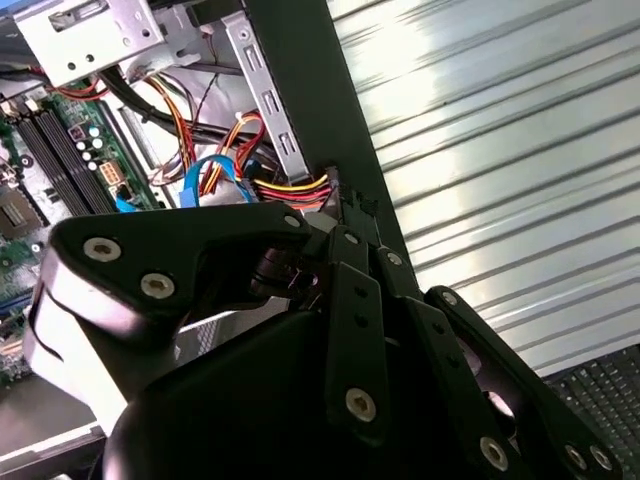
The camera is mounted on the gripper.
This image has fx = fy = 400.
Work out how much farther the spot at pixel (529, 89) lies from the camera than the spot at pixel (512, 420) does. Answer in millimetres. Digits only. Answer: 274
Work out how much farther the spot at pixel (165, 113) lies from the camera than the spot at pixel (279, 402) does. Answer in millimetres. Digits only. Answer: 236
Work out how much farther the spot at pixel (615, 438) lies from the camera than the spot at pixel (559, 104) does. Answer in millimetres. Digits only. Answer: 286
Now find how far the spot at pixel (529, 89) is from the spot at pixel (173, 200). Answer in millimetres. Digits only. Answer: 355
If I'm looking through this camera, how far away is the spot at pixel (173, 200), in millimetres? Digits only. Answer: 377
